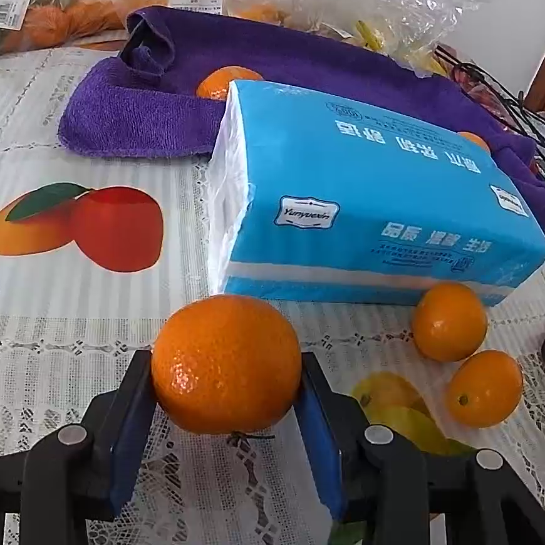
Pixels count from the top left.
If the large orange at (x=225, y=364) had been mistakenly moved to exactly where the blue tissue pack is, which way would it need to go back in the image, left or right? left
To stop the large orange at (x=225, y=364) from being pushed sideways into the blue tissue pack, which side of the large orange at (x=225, y=364) should a stopper go on, right or left, as the camera sees it? right
Which half of the photo would you search to find the part of the purple towel at (x=138, y=104), left or right? left
If the purple towel at (x=138, y=104) were knocked straight sideways toward the farther of the photo's left and right edges, which edge would it head for, left or right? right
